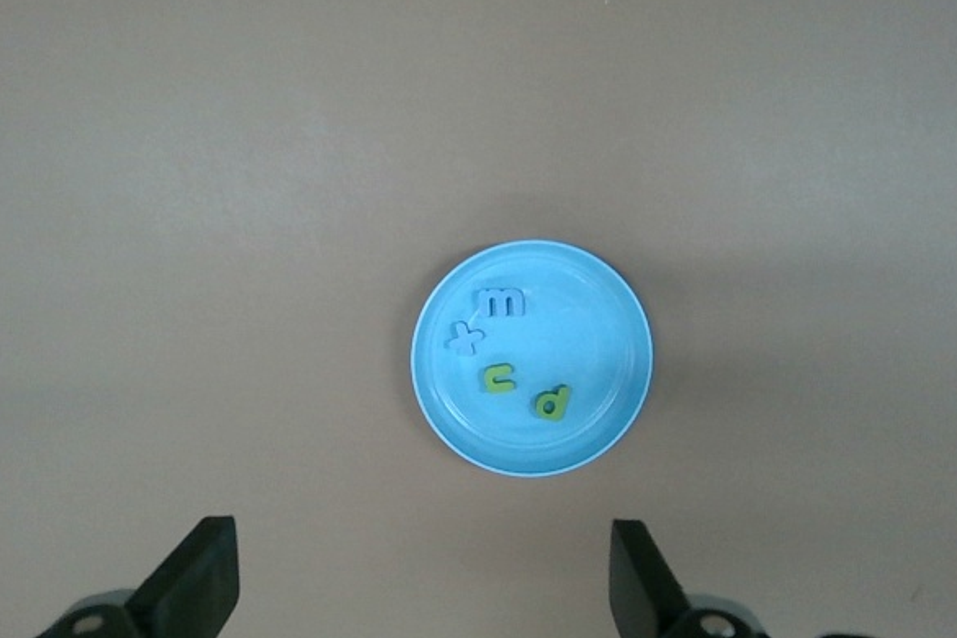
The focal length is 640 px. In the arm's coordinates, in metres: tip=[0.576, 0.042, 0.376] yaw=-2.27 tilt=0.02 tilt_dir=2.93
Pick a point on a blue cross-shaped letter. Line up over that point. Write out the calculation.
Blue cross-shaped letter: pixel (467, 337)
Spot straight below the gripper: (447, 342)
Gap right in the picture ≈ 0.017 m
Gap up in the picture ≈ 0.004 m
Picture right, in the arm's axes = (cos(yaw), sin(yaw)) = (cos(-2.27), sin(-2.27)) = (-0.644, -0.765)
Picture up, in the arm's axes = (-sin(yaw), cos(yaw)) = (0.765, -0.644)
Move = gap right × picture right + gap up × picture up = 0.017 × (-0.644, -0.765) + 0.004 × (0.765, -0.644) = (-0.008, -0.016) m
Goal = tip + move = (0.576, 0.042) + (-0.008, -0.016) = (0.568, 0.026) m
Distance to move = √((-0.008)² + (-0.016)²) = 0.018 m
Lined up already (within 0.02 m)? 0.018 < 0.02, so yes
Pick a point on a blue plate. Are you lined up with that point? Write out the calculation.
Blue plate: pixel (532, 357)
Spot straight below the gripper: (447, 342)
Gap right in the picture ≈ 0.073 m
Gap up in the picture ≈ -0.015 m
Picture right, in the arm's axes = (cos(yaw), sin(yaw)) = (cos(-2.27), sin(-2.27)) = (-0.644, -0.765)
Picture up, in the arm's axes = (-sin(yaw), cos(yaw)) = (0.765, -0.644)
Move = gap right × picture right + gap up × picture up = 0.073 × (-0.644, -0.765) + (-0.015) × (0.765, -0.644) = (-0.058, -0.046) m
Goal = tip + move = (0.576, 0.042) + (-0.058, -0.046) = (0.518, -0.004) m
Distance to move = √((-0.058)² + (-0.046)²) = 0.074 m
Lined up (within 0.02 m)? 0.074 ≥ 0.02, so no
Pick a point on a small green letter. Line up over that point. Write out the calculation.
Small green letter: pixel (493, 375)
Spot straight below the gripper: (447, 342)
Gap right in the picture ≈ 0.038 m
Gap up in the picture ≈ -0.028 m
Picture right, in the arm's axes = (cos(yaw), sin(yaw)) = (cos(-2.27), sin(-2.27)) = (-0.644, -0.765)
Picture up, in the arm's axes = (-sin(yaw), cos(yaw)) = (0.765, -0.644)
Move = gap right × picture right + gap up × picture up = 0.038 × (-0.644, -0.765) + (-0.028) × (0.765, -0.644) = (-0.046, -0.011) m
Goal = tip + move = (0.576, 0.042) + (-0.046, -0.011) = (0.530, 0.031) m
Distance to move = √((-0.046)² + (-0.011)²) = 0.047 m
Lined up already (within 0.02 m)? 0.047 ≥ 0.02, so no
